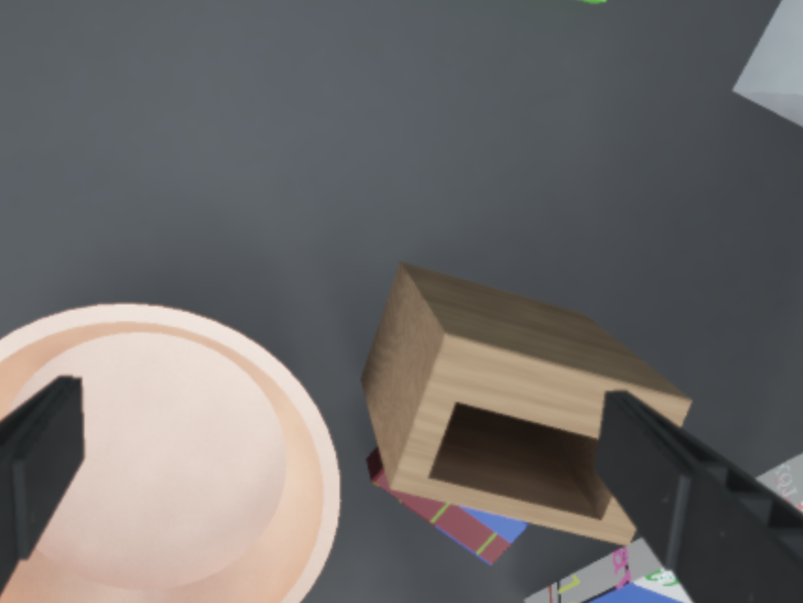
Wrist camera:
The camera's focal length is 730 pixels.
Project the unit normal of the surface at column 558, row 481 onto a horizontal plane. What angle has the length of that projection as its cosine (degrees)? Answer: 0
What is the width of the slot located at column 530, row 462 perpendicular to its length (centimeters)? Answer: 2
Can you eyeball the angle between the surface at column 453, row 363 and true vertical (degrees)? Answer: 90
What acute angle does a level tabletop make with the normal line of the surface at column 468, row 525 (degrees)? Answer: 90
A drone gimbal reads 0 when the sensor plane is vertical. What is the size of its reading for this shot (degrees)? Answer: 69
